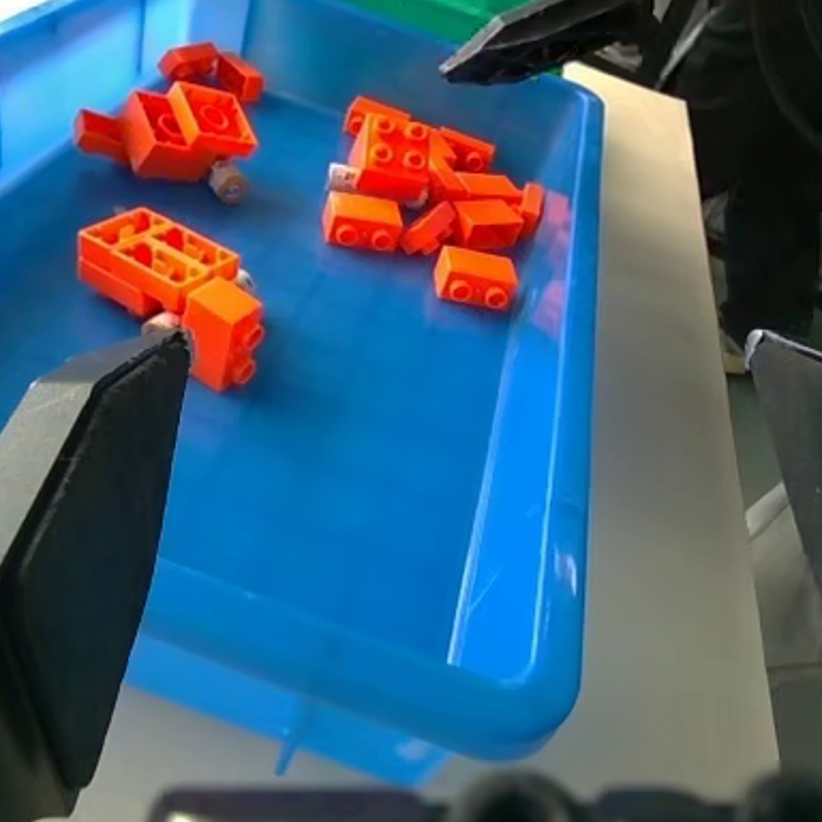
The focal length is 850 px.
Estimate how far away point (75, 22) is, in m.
0.35
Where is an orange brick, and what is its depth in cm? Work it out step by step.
Location: (472, 277)
Endpoints: (435, 270), (517, 286)
Size in pixels = sqrt((517 - 435)^2 + (286 - 270)^2) = 84 px
Actual size: about 3.4 cm
Distance from the camera = focal length * actual size / size in pixels = 850 * 3.4 / 84 = 34.4 cm
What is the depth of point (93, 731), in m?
0.07
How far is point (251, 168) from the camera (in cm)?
39.4
